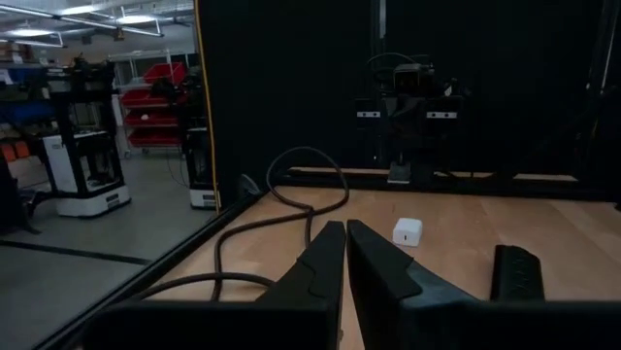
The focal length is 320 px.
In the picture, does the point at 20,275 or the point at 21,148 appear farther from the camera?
the point at 21,148

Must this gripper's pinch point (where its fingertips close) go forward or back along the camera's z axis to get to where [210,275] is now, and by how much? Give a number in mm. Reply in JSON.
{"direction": "forward", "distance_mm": 318}

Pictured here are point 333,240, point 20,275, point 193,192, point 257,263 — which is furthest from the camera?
point 193,192

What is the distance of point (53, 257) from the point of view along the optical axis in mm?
2212

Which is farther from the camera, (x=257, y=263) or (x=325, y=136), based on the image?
(x=325, y=136)

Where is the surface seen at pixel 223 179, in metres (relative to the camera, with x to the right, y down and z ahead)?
(-0.447, 0.005, 1.570)

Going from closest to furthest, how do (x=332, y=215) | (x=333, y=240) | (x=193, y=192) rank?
(x=333, y=240) < (x=332, y=215) < (x=193, y=192)

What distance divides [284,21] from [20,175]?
346.2 centimetres

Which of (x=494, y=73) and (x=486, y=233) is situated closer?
(x=486, y=233)

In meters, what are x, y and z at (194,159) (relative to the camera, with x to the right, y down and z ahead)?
(-1.053, -0.163, 2.786)

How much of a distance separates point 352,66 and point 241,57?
0.49 m

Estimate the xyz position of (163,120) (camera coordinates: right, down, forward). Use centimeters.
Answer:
(-184.0, -71.4, 384.6)

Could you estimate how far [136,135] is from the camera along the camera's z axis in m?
4.10

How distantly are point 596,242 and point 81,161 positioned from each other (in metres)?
3.48

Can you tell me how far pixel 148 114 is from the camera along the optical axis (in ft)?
13.04

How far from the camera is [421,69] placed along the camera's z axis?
1.820 feet

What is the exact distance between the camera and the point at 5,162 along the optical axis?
2522 mm

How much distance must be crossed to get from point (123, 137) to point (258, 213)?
14.639 ft

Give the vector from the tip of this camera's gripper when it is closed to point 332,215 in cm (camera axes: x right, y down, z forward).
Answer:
(2.9, 5.7, 53.5)

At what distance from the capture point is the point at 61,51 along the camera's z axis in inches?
177.34

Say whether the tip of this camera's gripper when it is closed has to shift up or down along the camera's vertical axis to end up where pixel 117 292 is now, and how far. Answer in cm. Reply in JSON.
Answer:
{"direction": "down", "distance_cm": 12.5}

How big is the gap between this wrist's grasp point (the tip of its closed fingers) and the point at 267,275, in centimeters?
37.2

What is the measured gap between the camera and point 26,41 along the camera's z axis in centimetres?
431.0

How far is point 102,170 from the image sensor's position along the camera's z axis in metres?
3.06

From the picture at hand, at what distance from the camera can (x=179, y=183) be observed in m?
3.64

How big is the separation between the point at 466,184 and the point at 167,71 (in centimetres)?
369.2

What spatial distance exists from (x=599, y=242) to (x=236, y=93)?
4.190 feet
